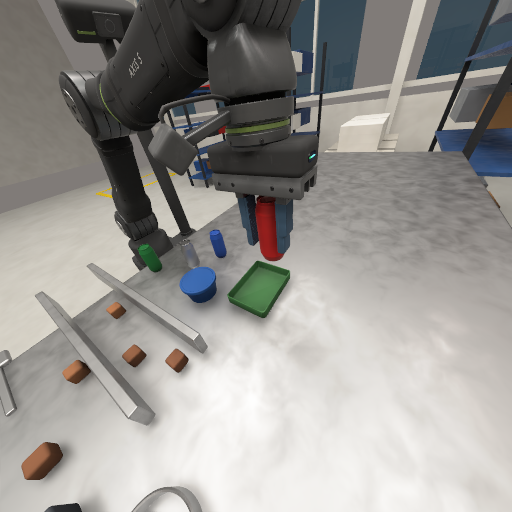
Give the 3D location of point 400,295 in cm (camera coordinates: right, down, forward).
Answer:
(34.1, 9.3, 43.5)

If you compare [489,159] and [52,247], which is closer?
[489,159]

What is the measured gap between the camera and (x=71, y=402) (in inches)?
13.62

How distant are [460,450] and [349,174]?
1.159 metres

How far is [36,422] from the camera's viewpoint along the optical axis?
1.077ft

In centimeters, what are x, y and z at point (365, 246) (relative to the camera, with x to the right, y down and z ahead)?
(34.6, -3.0, 58.3)

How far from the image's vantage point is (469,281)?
442mm

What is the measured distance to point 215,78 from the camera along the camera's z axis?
0.147 meters

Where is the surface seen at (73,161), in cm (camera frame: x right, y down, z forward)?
(-874.6, -452.9, 883.9)

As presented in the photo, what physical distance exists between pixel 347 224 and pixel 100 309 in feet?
2.755

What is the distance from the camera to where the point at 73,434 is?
0.309 metres

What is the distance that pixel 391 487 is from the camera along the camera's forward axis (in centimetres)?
23.0

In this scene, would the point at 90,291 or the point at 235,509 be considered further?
the point at 90,291

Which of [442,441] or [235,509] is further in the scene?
[442,441]

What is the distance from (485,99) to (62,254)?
193.51 inches

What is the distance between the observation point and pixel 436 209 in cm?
69.5

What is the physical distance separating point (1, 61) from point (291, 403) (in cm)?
1338.3

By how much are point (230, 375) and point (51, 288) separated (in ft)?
9.346

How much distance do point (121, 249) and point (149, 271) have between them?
2.447 metres

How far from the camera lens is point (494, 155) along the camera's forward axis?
1372 millimetres

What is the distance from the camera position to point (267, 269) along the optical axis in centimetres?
55.0

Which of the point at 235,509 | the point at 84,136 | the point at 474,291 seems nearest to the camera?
the point at 235,509

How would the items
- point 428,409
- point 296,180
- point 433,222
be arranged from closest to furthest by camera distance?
point 296,180 < point 428,409 < point 433,222
